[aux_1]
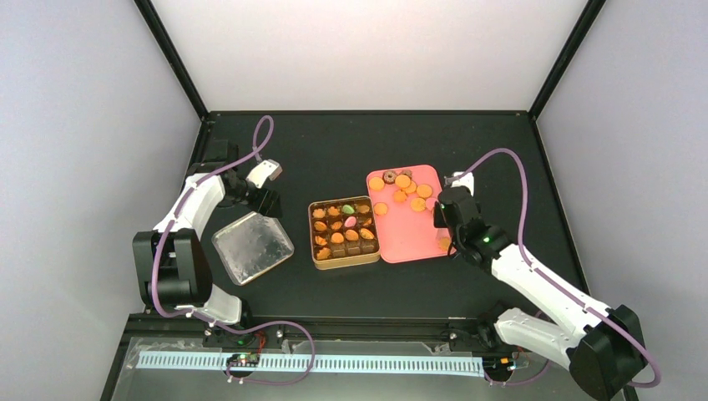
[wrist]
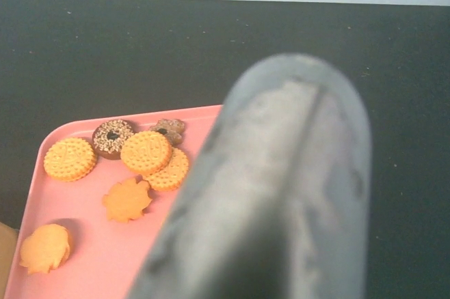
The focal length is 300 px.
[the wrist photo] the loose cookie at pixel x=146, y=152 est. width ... 4.6 cm
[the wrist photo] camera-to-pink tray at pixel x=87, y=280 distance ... 24.1 cm
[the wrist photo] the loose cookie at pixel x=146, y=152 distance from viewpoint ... 28.2 cm
